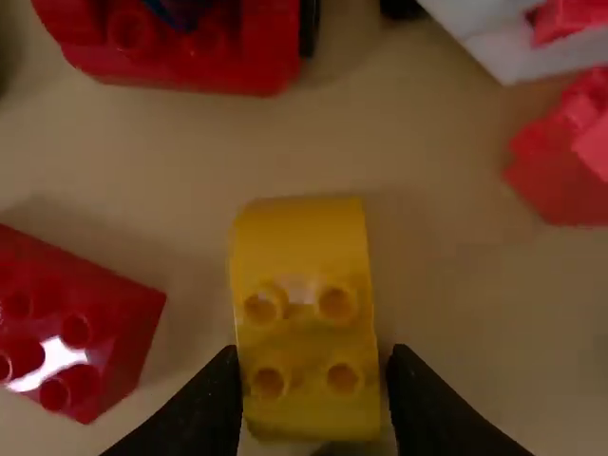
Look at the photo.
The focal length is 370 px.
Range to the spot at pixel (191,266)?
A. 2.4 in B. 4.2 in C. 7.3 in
B
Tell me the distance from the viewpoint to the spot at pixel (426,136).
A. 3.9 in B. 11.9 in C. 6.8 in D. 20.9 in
A
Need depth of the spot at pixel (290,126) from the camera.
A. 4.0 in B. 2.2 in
A
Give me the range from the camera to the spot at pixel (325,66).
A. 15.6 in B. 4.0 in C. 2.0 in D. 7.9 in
B
